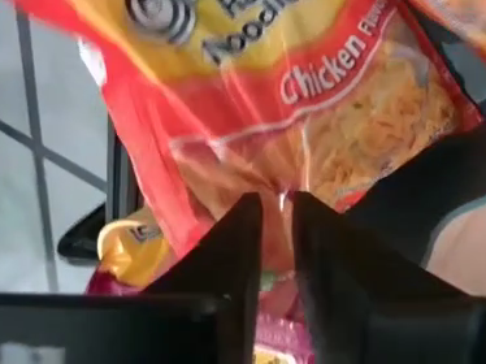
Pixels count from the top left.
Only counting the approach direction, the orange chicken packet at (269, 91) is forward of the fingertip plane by 3.1 cm.
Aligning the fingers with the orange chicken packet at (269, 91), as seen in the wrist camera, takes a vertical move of 2.3 cm up.
